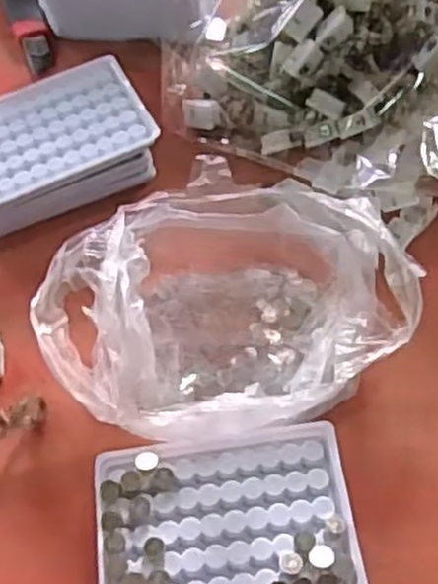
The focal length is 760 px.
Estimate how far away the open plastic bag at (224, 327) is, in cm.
45.0
